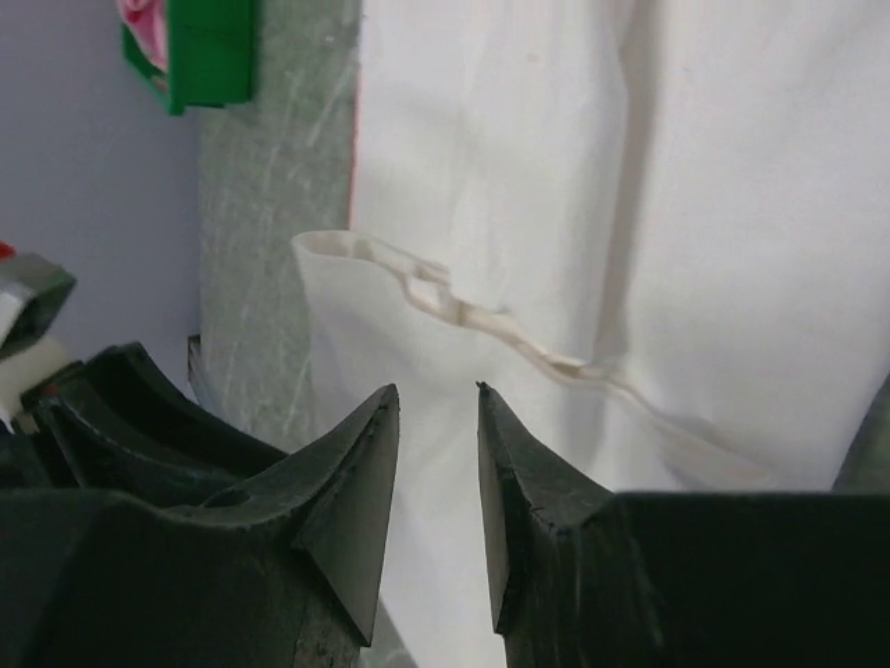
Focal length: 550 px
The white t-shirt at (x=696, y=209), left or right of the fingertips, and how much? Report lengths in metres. Right 0.072 metres.
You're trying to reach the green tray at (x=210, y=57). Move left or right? Left.
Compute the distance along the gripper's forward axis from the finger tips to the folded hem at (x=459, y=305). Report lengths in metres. 0.085 metres.
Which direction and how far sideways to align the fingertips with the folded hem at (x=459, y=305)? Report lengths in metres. Right 0.006 metres.
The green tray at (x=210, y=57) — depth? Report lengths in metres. 0.406 metres.
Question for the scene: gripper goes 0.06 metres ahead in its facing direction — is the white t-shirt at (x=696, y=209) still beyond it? No.
